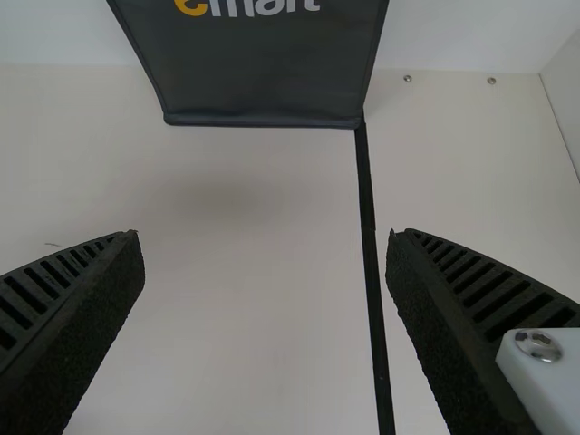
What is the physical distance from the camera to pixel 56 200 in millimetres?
487

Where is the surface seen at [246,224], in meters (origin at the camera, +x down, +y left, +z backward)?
(0.010, 0.059, -0.474)

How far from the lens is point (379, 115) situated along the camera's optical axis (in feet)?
1.81

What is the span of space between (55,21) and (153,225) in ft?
1.15

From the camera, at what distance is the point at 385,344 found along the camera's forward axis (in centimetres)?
41.1

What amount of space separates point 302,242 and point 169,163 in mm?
226

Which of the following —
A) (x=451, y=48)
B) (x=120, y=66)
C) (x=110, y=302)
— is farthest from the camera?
(x=120, y=66)

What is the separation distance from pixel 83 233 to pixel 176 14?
0.975 ft

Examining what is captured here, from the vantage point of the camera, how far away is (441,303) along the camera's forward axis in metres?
0.08

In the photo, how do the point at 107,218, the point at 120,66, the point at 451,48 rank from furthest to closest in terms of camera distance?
1. the point at 120,66
2. the point at 451,48
3. the point at 107,218

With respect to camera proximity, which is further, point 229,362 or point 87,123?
point 87,123

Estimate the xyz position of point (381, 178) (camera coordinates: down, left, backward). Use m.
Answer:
(-0.055, -0.128, -0.505)

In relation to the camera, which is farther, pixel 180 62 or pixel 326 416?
pixel 180 62

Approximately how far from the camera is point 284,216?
479 millimetres

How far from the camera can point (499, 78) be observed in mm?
586

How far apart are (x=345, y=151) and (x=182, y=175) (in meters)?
0.24

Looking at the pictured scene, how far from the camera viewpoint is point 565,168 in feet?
1.69

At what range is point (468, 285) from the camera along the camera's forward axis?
85 millimetres

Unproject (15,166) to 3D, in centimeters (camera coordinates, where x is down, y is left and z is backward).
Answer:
(-7.3, 39.8, -50.9)

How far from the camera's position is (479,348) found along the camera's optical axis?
67 millimetres

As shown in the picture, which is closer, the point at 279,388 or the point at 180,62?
the point at 279,388

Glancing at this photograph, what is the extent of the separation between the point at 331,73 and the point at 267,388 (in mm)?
388

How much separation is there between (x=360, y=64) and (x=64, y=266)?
0.43m
